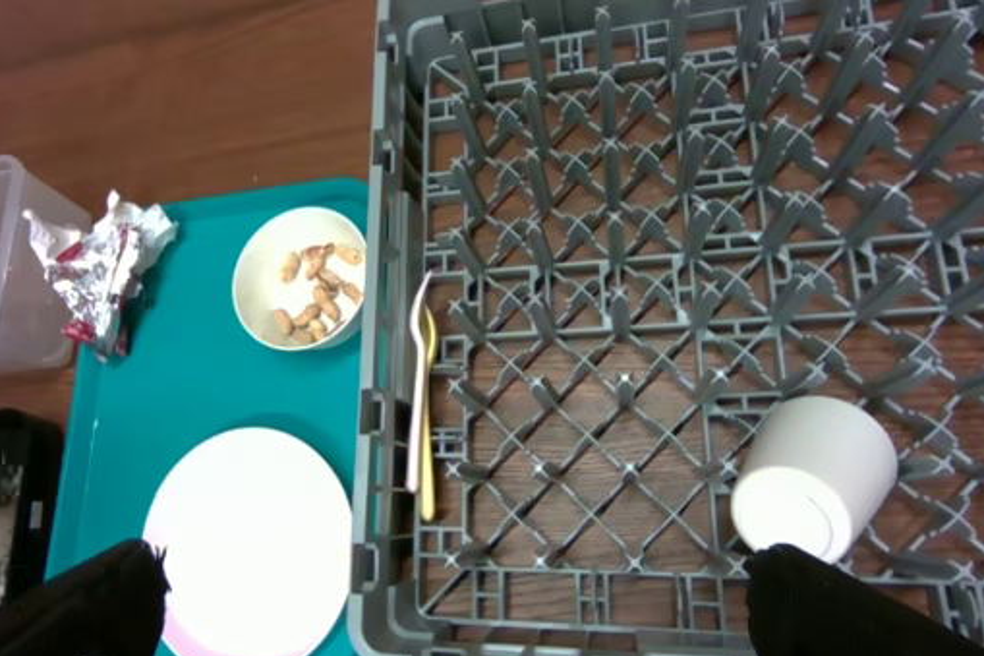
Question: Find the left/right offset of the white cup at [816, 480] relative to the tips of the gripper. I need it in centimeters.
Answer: 17.5 cm right

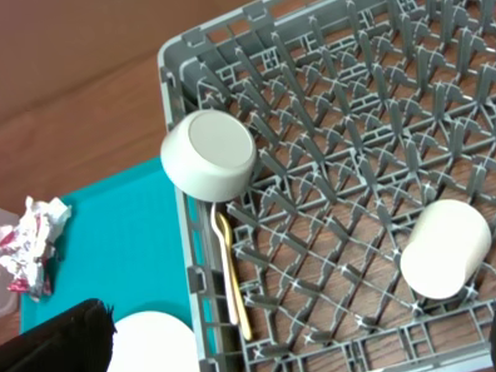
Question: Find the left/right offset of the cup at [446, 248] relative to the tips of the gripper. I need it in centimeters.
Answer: 12.4 cm right

